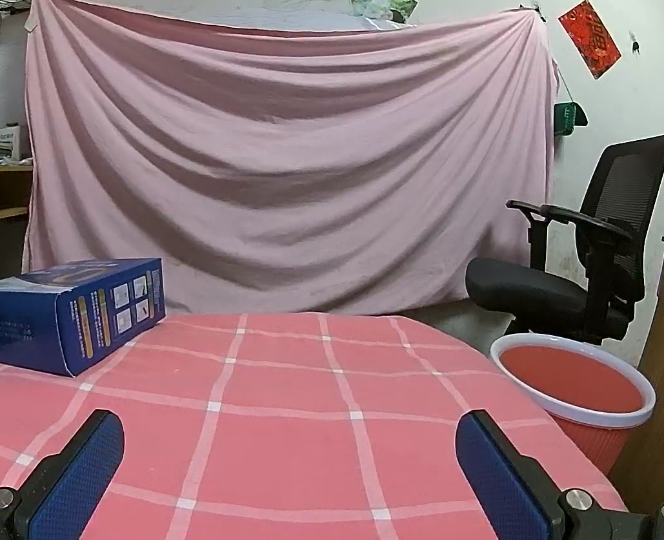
Need depth of pixel column 566, row 266 from the camera. Measure in inches.
58.2
In this picture, how far from the camera is pixel column 19, row 436? Measure in inches.
7.1
Give me the range from the camera to pixel column 343, row 336. Measure in inches.
19.5
Taking 86 inches as the threshold, is pixel column 407, row 0 beyond it from the camera? (Y/N)
N
Could you tell me how far apart pixel column 302, row 265 and pixel column 407, row 0 really are? Measure in inches.
40.7
I'm wondering how far pixel column 343, row 336 is from pixel column 100, row 242. Measure in inches.
36.6
What's the range from the camera to pixel column 302, row 265? Measure in inches.
48.3
